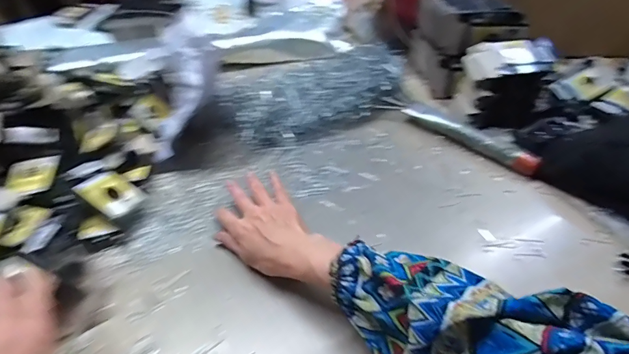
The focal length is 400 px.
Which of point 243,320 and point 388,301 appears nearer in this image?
point 388,301

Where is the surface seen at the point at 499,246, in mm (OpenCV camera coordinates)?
(225, 85, 487)

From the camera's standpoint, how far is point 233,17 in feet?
3.111

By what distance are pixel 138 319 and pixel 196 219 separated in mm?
145

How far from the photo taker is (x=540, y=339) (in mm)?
262

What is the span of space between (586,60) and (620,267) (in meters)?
0.406

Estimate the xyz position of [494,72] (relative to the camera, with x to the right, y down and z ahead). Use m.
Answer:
(0.263, -0.153, 0.584)

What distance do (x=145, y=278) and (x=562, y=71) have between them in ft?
2.464

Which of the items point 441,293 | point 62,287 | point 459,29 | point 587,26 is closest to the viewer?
point 441,293

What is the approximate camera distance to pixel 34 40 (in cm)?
90.1

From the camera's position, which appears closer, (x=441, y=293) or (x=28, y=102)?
(x=441, y=293)

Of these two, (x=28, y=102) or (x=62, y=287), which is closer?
(x=62, y=287)

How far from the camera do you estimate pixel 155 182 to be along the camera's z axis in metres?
0.581

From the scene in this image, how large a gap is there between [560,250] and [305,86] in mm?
410

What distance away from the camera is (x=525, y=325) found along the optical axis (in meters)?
0.272

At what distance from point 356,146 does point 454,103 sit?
183mm

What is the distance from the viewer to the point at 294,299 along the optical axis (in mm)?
437

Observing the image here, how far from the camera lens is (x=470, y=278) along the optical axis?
34.9 cm

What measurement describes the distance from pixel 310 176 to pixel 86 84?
37.2 cm

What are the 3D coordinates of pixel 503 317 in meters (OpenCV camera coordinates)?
(0.133, 0.099, 0.281)

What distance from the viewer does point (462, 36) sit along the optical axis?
62.3 cm

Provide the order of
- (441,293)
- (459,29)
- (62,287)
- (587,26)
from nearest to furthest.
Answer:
(441,293)
(62,287)
(459,29)
(587,26)

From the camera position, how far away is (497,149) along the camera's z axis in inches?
22.32
